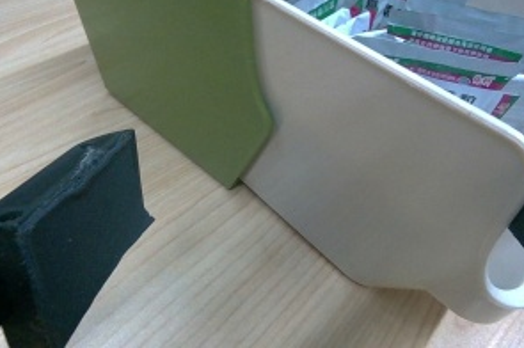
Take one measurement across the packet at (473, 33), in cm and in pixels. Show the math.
Physical size ≈ 1.6 cm
Endpoints: (467, 56), (477, 20)
Apparent size = sqrt((477 - 467)^2 + (56 - 20)^2) = 37 px
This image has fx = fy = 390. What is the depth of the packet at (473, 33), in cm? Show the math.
Distance = focal length * physical size / apparent size = 390 * 1.6 / 37 = 16.9 cm
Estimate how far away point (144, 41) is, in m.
0.177
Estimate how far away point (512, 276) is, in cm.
12.1
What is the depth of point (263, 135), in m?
0.150
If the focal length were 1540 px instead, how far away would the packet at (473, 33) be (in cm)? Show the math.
Distance = focal length * physical size / apparent size = 1540 * 1.6 / 37 = 66.6 cm
